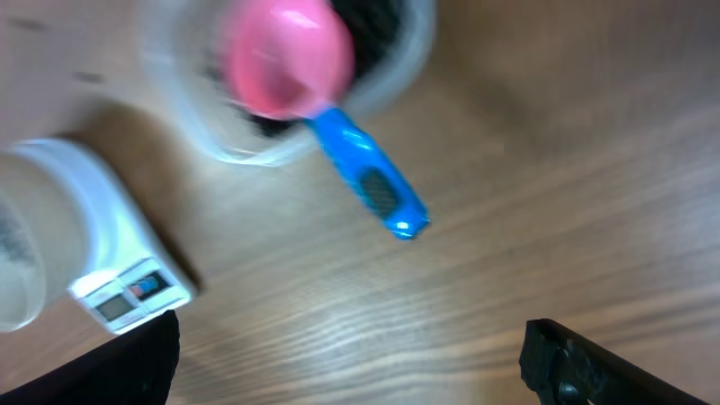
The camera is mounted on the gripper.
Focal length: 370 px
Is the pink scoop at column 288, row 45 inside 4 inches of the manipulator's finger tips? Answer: no
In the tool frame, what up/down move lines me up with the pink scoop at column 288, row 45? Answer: up 2.6 inches
